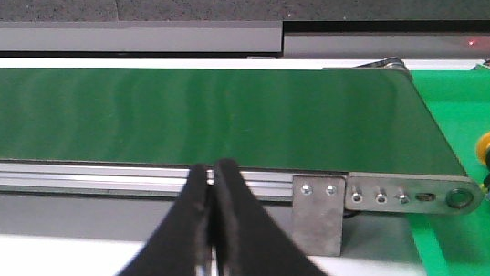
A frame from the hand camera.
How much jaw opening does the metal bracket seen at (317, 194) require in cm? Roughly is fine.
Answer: 3 cm
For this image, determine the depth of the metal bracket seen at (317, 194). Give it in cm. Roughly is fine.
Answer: 30 cm
